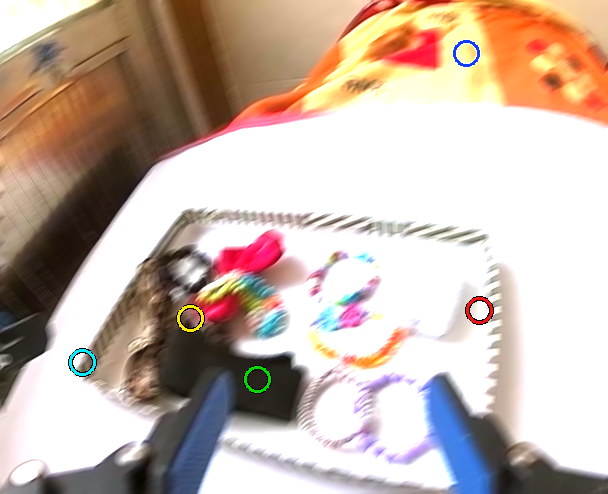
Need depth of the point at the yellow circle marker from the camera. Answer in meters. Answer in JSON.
{"result_m": 0.323}
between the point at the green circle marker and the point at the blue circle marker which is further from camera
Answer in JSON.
{"result": "point at the blue circle marker"}
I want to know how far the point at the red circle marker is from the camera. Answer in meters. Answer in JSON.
{"result_m": 0.297}
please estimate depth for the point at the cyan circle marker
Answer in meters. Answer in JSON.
{"result_m": 0.289}
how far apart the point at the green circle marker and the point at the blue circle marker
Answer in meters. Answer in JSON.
{"result_m": 0.501}
